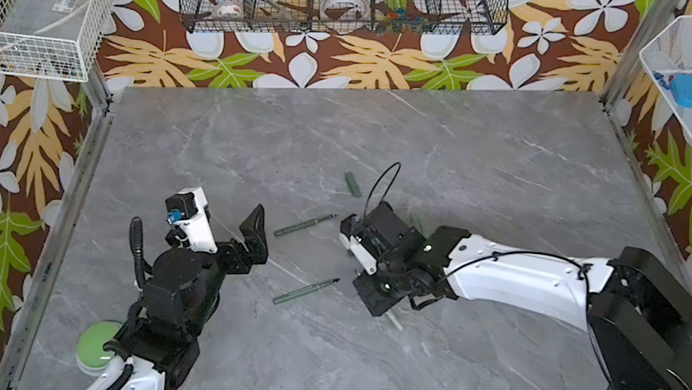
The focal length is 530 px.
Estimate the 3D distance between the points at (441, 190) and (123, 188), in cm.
64.0
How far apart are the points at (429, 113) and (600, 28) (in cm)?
39.3
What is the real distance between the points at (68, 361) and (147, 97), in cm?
60.8
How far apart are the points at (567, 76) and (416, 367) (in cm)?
75.1
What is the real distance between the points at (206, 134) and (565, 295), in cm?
84.5
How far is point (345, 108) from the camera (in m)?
1.22
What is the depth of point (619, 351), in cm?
47.3
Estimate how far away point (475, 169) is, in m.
1.10
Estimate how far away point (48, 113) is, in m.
1.06
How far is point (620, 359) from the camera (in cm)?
47.7
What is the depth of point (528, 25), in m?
1.12
